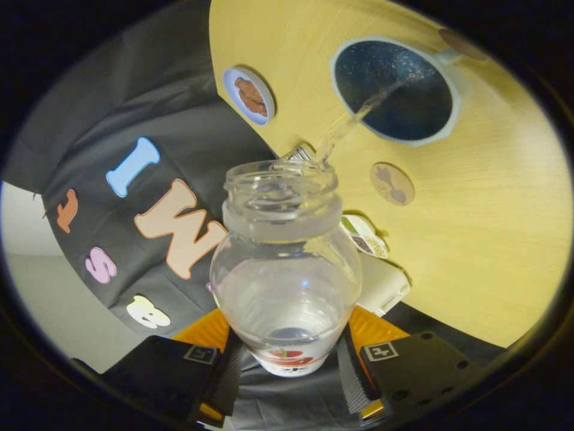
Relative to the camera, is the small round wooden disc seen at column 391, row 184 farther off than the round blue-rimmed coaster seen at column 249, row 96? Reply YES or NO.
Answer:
NO
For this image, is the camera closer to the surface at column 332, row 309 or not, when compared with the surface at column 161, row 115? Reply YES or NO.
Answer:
YES
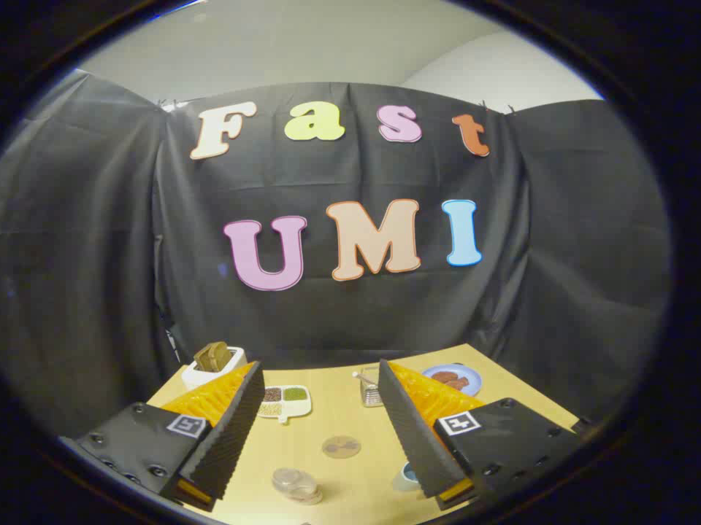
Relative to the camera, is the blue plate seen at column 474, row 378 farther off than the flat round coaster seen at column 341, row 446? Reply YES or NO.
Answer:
YES
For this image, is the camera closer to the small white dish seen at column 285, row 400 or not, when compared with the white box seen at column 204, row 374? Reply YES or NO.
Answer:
NO
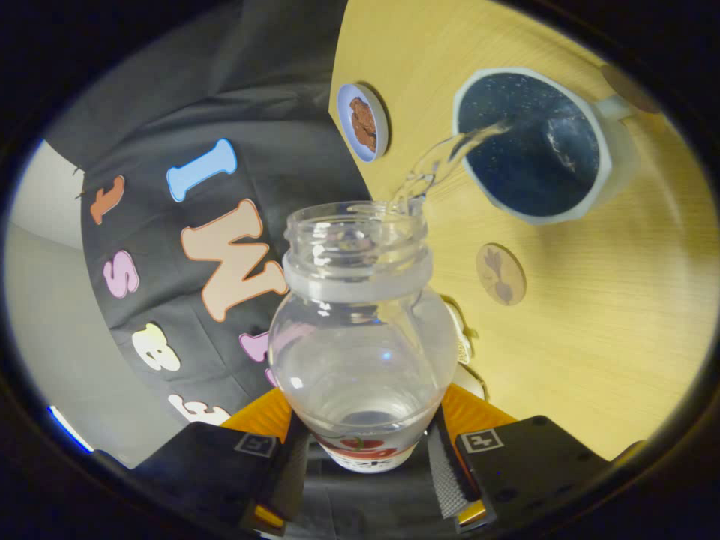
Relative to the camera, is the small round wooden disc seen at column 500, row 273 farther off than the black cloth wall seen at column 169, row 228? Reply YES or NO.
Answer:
NO
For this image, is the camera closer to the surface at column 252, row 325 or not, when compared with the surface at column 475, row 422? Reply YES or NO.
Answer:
NO
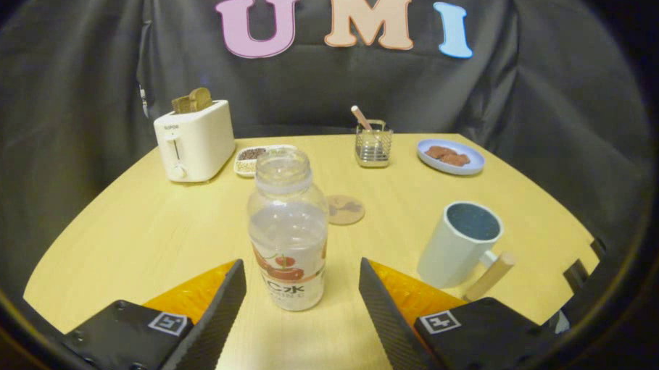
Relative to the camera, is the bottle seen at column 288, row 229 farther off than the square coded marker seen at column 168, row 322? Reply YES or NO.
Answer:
YES
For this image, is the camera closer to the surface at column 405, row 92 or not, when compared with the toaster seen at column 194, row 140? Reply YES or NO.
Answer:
NO
